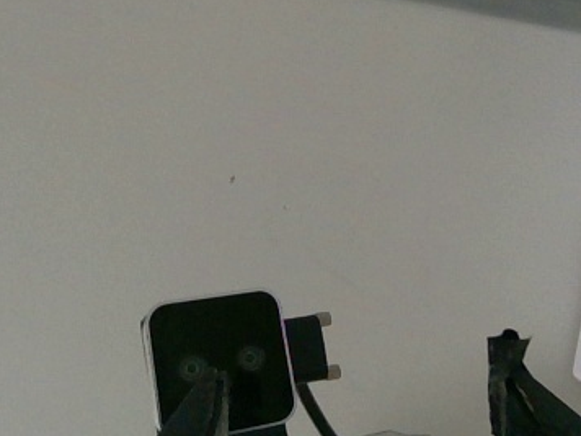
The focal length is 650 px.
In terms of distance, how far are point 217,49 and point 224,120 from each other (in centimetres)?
8.0

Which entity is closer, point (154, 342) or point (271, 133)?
point (154, 342)

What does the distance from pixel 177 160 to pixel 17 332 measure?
0.270 meters

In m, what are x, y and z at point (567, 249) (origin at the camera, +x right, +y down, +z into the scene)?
(0.301, 0.034, 0.708)

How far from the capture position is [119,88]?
739 mm

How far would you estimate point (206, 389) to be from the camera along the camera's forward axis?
89 mm

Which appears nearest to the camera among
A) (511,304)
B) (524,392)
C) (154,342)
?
(524,392)

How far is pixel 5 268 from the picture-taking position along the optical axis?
740mm

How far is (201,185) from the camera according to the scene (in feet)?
2.402

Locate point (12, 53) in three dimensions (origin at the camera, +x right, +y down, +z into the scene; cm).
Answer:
(-32.1, -19.0, 74.6)

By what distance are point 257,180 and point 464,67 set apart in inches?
10.23

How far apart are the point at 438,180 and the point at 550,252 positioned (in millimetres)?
145

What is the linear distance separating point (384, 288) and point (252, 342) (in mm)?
526

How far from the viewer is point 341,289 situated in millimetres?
723

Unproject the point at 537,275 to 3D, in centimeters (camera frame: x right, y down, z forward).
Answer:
(26.9, 6.3, 70.9)

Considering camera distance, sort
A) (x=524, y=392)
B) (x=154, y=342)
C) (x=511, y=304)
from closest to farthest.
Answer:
(x=524, y=392), (x=154, y=342), (x=511, y=304)

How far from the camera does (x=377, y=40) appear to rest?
726 millimetres

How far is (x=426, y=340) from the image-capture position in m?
0.715

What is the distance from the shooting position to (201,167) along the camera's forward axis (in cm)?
73.3

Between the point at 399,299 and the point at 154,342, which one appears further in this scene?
the point at 399,299

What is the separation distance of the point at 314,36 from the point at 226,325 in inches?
22.63

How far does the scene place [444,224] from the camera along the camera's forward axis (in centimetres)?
71.7

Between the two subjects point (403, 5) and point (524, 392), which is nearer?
point (524, 392)
